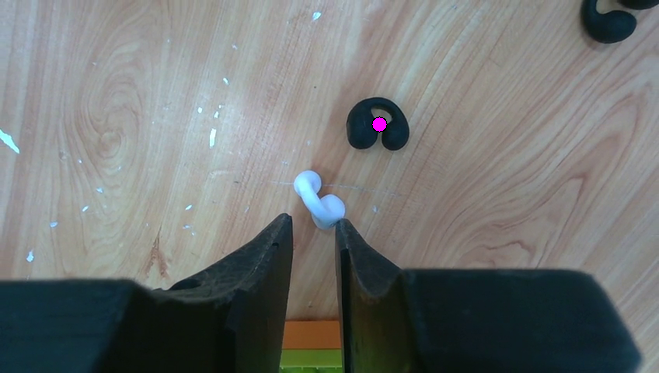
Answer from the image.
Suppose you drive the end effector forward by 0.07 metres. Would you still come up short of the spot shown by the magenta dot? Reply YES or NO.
NO
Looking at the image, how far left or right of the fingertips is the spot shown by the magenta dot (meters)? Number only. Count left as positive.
-0.029
